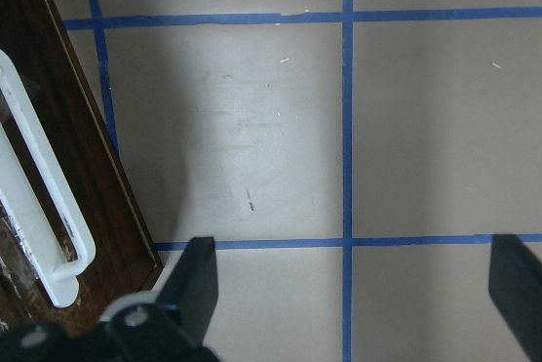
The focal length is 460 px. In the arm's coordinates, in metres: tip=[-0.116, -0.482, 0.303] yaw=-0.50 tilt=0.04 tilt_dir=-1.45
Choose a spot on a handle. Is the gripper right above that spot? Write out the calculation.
Handle: pixel (57, 273)
Going straight down, the gripper lands at: (331, 103)
Error right in the picture ≈ -0.195 m
Error up in the picture ≈ -0.087 m
Picture right, in the arm's axes = (cos(yaw), sin(yaw)) = (cos(-0.50), sin(-0.50)) = (0.878, -0.479)
Picture up, in the arm's axes = (-sin(yaw), cos(yaw)) = (0.479, 0.878)
Move = error right × picture right + error up × picture up = -0.195 × (0.878, -0.479) + (-0.087) × (0.479, 0.878) = (-0.213, 0.017) m
New position = tip + move = (-0.116, -0.482) + (-0.213, 0.017) = (-0.329, -0.465) m
Distance to move = √((-0.213)² + 0.017²) = 0.214 m
Lined up (within 0.02 m)? 0.214 ≥ 0.02, so no
